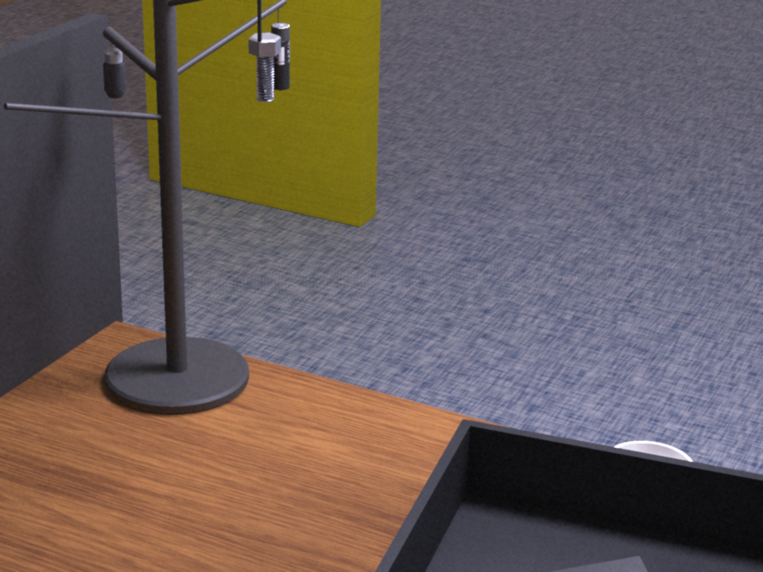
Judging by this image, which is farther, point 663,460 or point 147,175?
point 147,175

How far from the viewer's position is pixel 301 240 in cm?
363.2

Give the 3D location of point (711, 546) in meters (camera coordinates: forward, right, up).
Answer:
(1.406, 0.290, -0.229)

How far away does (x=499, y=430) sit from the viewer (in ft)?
4.713

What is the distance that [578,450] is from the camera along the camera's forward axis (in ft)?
4.652

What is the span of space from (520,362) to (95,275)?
1.525m

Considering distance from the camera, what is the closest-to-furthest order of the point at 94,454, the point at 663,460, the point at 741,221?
the point at 663,460 < the point at 94,454 < the point at 741,221

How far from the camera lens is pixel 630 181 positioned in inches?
157.81

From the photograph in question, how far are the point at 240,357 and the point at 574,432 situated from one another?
1.320 m

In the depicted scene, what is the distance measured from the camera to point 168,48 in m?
1.498

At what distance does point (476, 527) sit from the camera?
1.426 m

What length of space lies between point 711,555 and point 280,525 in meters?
0.379

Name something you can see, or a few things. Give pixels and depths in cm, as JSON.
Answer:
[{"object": "battery", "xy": [281, 58], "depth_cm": 159.7}, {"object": "plug", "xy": [114, 74], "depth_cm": 157.1}]

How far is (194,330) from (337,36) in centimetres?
76.6

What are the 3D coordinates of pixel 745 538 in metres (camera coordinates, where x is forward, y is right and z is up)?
(1.400, 0.318, -0.220)

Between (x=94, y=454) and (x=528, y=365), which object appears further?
(x=528, y=365)

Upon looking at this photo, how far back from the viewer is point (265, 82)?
1420mm

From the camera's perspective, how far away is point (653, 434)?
289.1 centimetres
